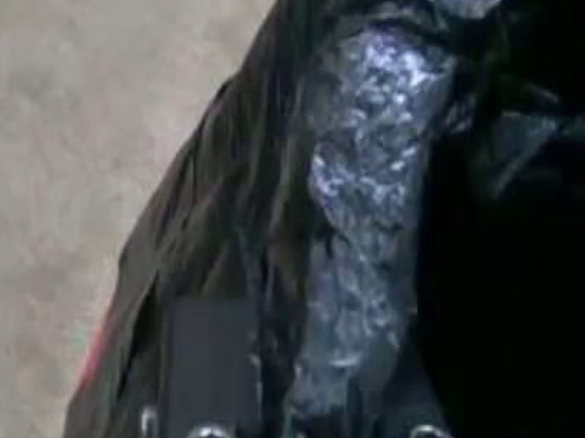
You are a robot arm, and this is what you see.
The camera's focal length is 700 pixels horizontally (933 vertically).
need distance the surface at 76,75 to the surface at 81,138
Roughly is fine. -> 3 inches
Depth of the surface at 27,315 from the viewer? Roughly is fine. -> 20 inches
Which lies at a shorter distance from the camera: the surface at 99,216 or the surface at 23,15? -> the surface at 99,216
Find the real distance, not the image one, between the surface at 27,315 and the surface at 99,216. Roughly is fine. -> 4 inches
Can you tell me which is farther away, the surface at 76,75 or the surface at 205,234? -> the surface at 76,75
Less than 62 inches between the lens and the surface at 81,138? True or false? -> true
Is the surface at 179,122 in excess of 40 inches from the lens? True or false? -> false
